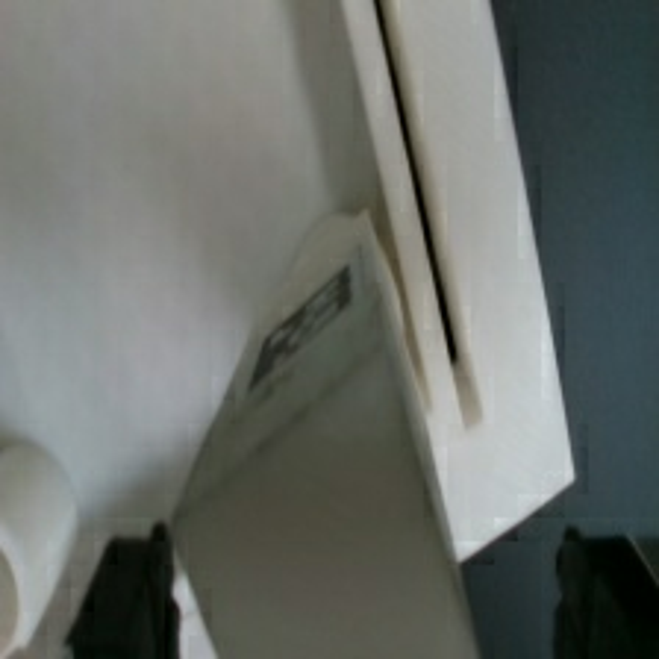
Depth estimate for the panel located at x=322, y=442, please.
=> 56 millimetres
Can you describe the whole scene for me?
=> Several pale parts are seen up close, including a flat-sided piece with a dark printed pattern and a board with a long narrow slot. A pale rounded piece sits at the left edge, and dark gripper tips show near the bottom. The area on the right is dark blue-grey.
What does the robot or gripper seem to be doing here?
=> It seems to be handling or fitting together pale, flat-sided parts, possibly for an assembly.
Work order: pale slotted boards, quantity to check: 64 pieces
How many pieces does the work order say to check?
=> 64 pieces
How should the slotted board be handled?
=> Grip it gently, keeping the slot clear.
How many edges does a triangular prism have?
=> A triangular prism has nine edges.
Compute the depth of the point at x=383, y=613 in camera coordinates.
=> 59 millimetres
